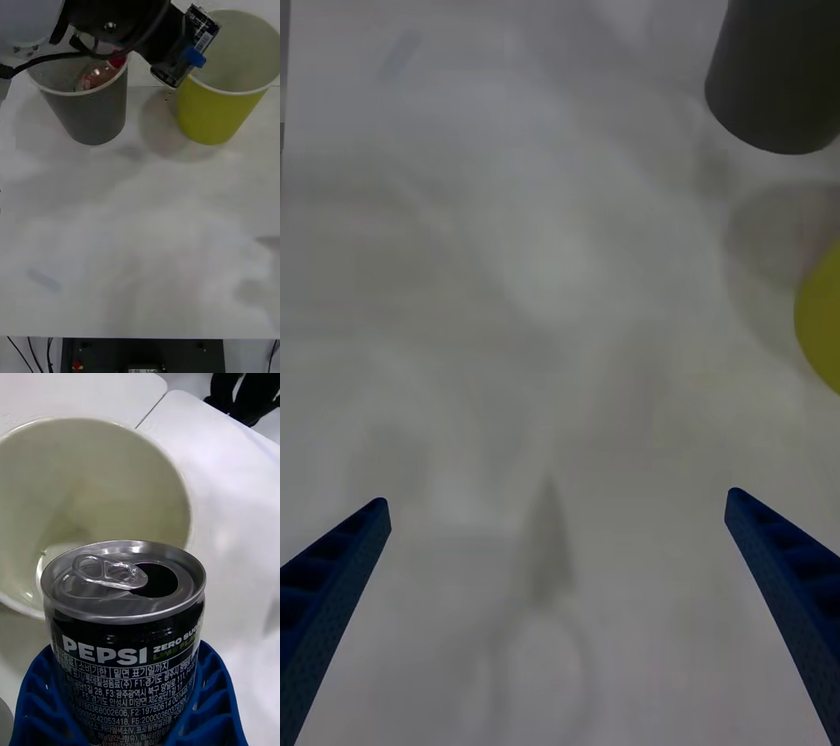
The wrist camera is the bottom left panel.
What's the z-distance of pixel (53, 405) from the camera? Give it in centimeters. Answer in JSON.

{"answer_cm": 55.9}

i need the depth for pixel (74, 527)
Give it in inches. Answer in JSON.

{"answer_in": 17.1}

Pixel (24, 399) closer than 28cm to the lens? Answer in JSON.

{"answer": false}

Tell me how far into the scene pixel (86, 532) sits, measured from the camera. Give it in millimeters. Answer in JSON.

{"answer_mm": 446}

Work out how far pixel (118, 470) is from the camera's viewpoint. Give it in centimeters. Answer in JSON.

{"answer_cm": 32.1}

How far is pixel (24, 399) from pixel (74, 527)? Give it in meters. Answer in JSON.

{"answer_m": 0.337}

